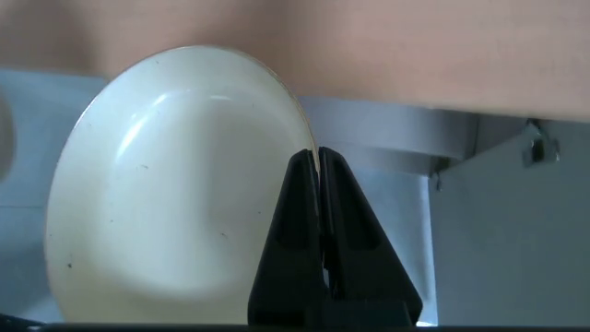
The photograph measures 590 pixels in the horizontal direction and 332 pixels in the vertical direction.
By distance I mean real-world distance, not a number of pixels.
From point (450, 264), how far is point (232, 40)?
624mm

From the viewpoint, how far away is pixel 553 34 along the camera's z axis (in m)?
0.212

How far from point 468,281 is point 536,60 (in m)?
0.439

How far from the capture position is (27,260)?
2.046 feet

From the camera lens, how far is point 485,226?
445mm

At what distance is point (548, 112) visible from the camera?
0.203 m

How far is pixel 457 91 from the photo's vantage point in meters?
0.217

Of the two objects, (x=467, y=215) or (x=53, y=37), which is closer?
(x=53, y=37)

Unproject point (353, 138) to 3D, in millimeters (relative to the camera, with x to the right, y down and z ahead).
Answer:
(114, -51, 592)

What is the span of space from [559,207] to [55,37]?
0.518 meters

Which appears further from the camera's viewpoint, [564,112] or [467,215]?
[467,215]

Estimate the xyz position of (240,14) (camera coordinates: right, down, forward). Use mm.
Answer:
(-49, -135, 268)

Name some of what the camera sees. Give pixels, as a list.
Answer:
- shallow bowl (175,184)

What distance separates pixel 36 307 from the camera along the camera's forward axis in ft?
2.161

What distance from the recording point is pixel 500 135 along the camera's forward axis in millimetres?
420

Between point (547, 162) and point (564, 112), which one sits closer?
point (564, 112)

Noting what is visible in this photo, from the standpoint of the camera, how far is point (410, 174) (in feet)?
2.695

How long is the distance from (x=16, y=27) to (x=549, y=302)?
621mm
